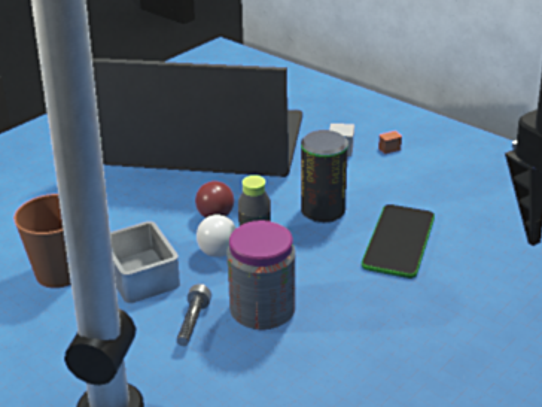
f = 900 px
> Let me check the distance from the tray at (139, 254) to the bolt at (197, 303).
~6.2 inches
> How far from the jar at (261, 275) is the ball at (215, 236)?
Just about 6.3 inches.
> How far from the camera would you say the bolt at (197, 303) is?
Looks like 44.2 inches.
